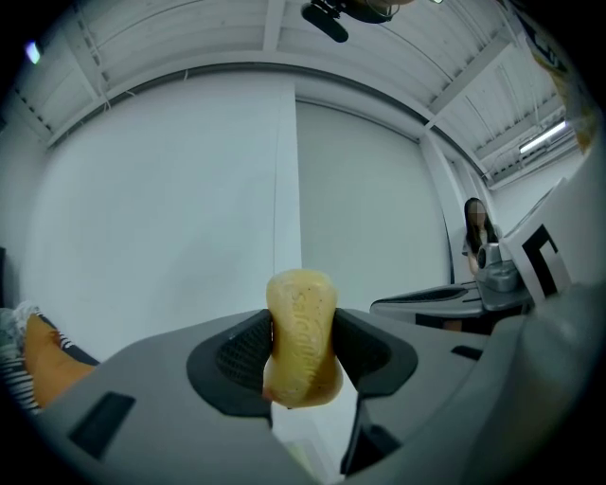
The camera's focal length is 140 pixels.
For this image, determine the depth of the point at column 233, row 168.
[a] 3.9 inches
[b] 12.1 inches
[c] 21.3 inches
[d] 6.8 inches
[c]
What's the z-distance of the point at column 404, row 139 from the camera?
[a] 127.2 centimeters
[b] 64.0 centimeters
[a]
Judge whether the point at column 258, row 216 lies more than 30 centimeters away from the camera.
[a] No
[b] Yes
[b]
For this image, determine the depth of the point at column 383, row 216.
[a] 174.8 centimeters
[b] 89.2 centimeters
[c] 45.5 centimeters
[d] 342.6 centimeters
[b]
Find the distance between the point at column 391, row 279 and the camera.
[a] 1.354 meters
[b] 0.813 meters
[b]
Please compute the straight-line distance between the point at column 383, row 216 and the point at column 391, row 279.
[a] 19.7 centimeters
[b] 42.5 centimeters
[b]
